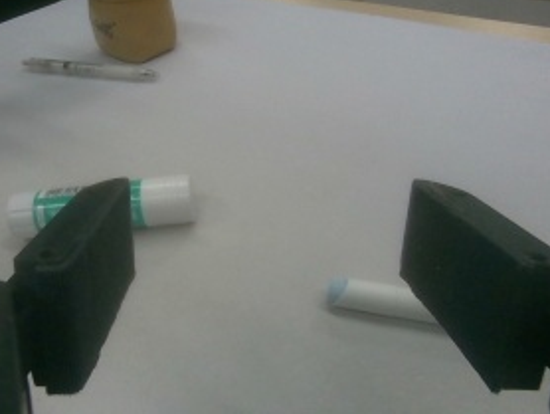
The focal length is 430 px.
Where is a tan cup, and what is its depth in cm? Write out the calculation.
Pixel: (131, 12)
Opposite edges: (90, 17), (171, 2)
Span in the image = √((171 - 90)² + (17 - 2)²) = 82 px
Real span ≈ 7.6 cm
Depth = focal length · real span / span in the image = 430 · 7.6 / 82 = 39.9 cm
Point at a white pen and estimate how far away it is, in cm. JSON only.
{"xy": [107, 72], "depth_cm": 38.6}
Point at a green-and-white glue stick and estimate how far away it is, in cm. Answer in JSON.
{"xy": [161, 195], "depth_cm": 22.2}
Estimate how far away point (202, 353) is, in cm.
17.7
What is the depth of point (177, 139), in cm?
30.4
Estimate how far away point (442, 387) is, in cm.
15.9
